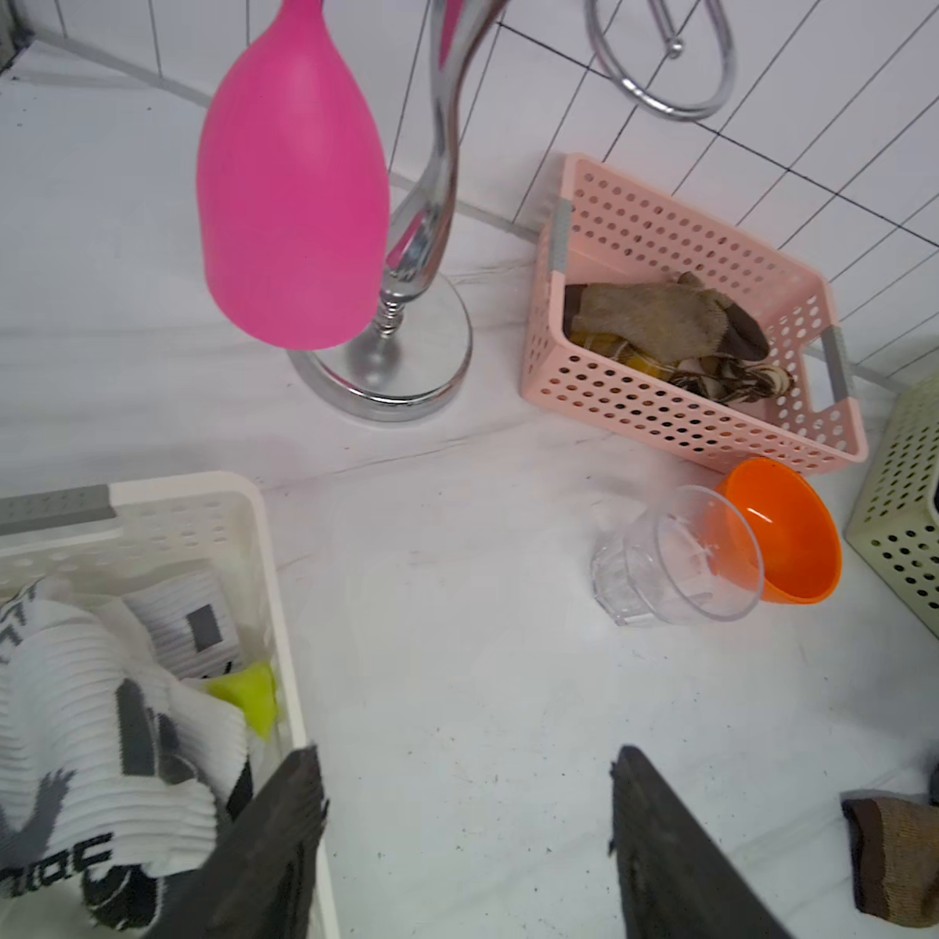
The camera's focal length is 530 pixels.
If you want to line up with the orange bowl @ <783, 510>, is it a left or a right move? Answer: right
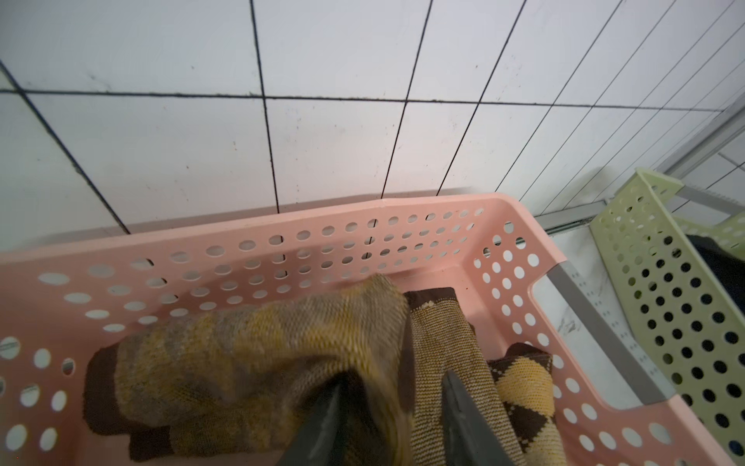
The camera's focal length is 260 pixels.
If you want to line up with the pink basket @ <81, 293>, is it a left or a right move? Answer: left
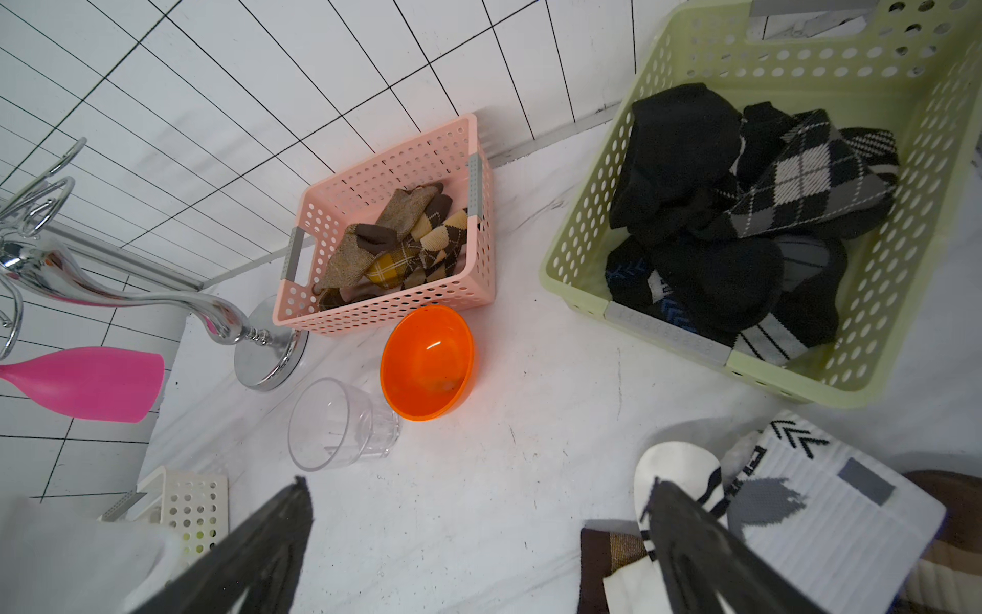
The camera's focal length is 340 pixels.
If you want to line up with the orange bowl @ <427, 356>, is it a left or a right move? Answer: left
